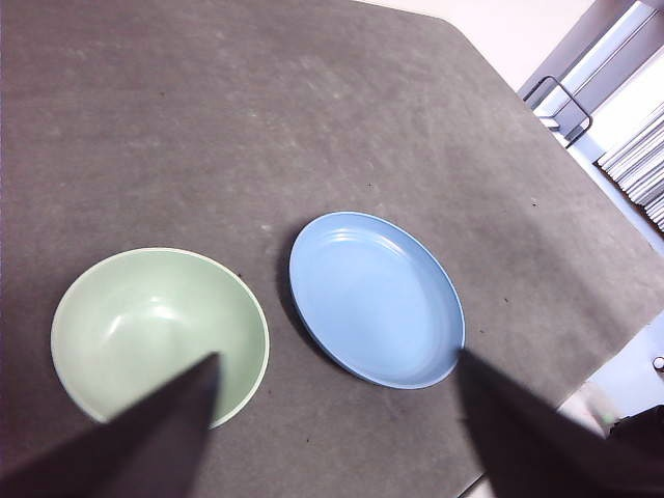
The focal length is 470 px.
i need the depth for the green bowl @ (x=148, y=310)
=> roughly 35.7 cm
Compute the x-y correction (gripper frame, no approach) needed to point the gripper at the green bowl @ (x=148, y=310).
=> 14.5 cm left, 9.7 cm down
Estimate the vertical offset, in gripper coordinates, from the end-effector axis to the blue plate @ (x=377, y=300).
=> 14.8 cm down
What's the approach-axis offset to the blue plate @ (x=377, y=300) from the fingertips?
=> roughly 33.1 cm
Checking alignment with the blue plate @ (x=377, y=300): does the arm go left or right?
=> right
